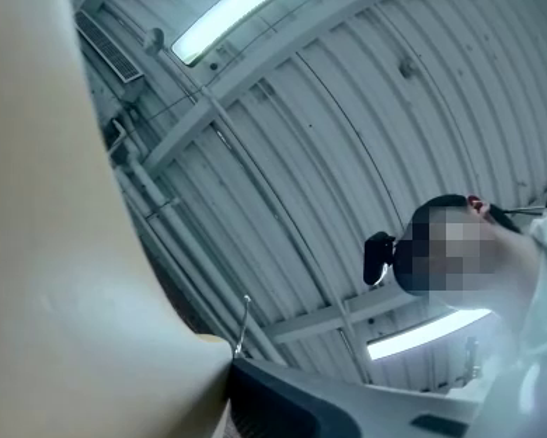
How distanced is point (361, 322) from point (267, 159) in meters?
1.667

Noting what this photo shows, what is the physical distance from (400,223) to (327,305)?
0.932m

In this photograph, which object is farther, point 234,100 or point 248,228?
point 248,228

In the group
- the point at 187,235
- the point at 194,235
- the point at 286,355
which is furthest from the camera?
the point at 286,355

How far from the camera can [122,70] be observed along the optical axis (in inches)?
49.70

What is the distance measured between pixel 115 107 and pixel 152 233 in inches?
42.80

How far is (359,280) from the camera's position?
1797mm

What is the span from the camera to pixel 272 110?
1.550 metres

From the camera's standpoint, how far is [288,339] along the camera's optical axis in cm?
184.9

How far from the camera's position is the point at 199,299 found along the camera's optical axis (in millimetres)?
1599

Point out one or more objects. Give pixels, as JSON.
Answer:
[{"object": "corrugated metal ceiling", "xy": [386, 105]}]

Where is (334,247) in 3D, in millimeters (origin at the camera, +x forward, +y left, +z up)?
(1758, -497, -222)

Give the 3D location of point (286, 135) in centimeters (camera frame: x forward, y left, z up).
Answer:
(158.8, -11.4, 61.2)

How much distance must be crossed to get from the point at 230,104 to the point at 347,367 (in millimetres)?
2833

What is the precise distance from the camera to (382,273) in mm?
397

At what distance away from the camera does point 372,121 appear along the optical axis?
1490 millimetres

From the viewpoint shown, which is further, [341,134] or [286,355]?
[286,355]

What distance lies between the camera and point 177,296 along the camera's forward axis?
62.79 inches
